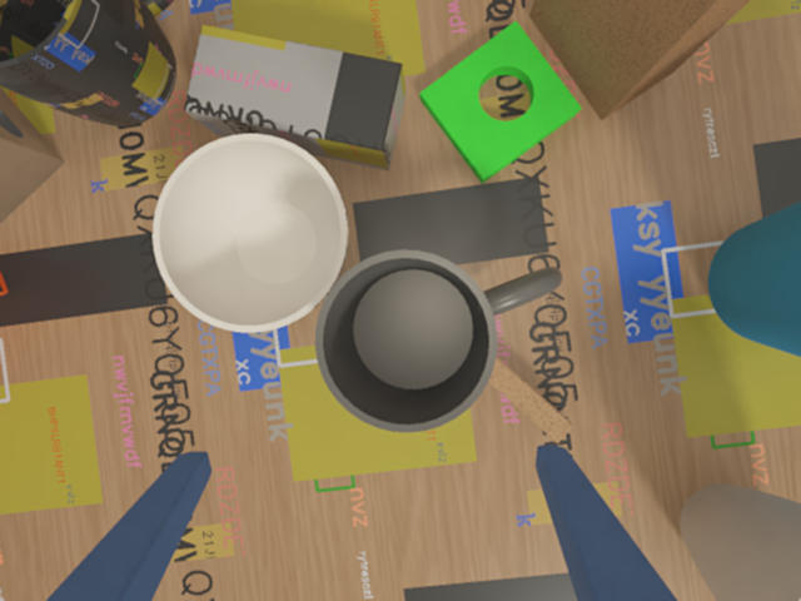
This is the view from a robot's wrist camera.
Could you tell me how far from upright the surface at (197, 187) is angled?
19 degrees
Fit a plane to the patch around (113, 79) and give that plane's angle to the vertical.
3 degrees
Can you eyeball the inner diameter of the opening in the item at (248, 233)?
83mm
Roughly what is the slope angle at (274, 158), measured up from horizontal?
70 degrees
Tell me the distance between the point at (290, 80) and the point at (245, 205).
67mm
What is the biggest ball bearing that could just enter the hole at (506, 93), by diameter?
28mm
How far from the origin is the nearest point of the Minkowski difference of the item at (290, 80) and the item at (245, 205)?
7mm
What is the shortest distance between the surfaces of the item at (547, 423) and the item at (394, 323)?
5mm
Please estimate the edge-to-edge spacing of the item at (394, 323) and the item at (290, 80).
51mm
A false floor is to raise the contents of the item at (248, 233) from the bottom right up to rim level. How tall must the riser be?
40mm
